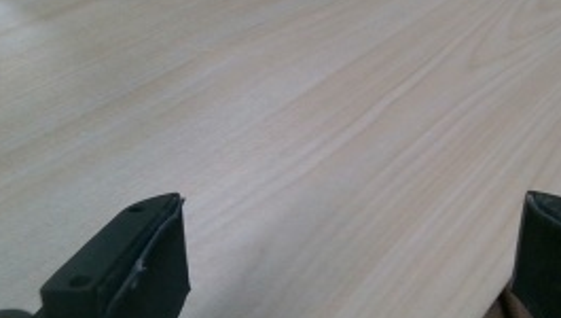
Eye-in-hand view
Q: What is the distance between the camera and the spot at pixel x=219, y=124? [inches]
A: 7 in.
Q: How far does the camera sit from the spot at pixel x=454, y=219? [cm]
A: 18 cm.
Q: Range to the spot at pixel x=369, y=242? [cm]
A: 16 cm.
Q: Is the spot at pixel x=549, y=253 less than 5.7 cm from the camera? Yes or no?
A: No.
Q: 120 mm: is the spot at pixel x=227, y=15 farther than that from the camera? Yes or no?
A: Yes.
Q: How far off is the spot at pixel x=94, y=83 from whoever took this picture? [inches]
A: 7 in.
